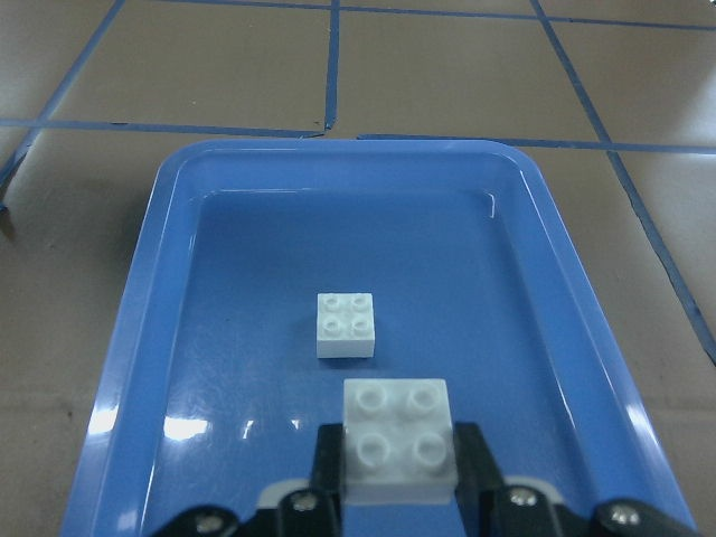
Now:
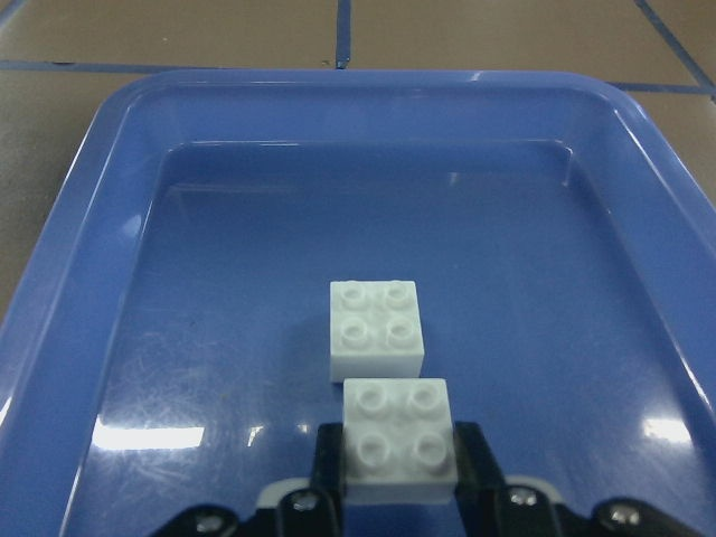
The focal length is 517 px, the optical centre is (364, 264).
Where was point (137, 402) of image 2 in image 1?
[195, 370]
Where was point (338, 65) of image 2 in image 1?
[326, 126]
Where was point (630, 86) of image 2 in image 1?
[544, 143]
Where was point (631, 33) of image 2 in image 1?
[556, 95]
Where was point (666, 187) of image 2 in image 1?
[542, 230]
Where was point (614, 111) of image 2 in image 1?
[520, 172]
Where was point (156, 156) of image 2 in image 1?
[195, 201]
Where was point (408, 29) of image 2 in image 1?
[382, 93]
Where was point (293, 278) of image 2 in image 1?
[293, 289]
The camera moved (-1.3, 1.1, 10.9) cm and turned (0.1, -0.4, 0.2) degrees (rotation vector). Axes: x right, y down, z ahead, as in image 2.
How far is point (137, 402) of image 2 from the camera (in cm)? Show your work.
Match in image 1: (195, 370)
Lens distortion: small
Without the rotation = (195, 370) rotated by (-0.1, 0.4, -0.2) degrees = (199, 371)
Parallax in x = 199 − 137 = 62 px
Pixels from centre = 199 − 364 = -165 px
Depth = (focal length × move right − pixels from centre × move ahead) ÷ parallax = (517 × (-1.3) − (-165) × 10.9) ÷ 62 = (-672.1 − (-1798.5)) ÷ 62 = 1126.4 ÷ 62 = 18.2 cm
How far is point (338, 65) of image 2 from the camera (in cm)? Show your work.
Match in image 1: (326, 126)
Lens distortion: small
Without the rotation = (326, 126) rotated by (-0.1, 0.4, -0.2) degrees = (329, 127)
Parallax in y = 127 − 65 = 62 px
Pixels from centre = 127 − 264 = -137 px
Depth = (focal length × move down − pixels from centre × move ahead) ÷ parallax = (517 × 1.1 − (-137) × 10.9) ÷ 62 = (568.7 − (-1493.3)) ÷ 62 = 2062 ÷ 62 = 33.3 cm
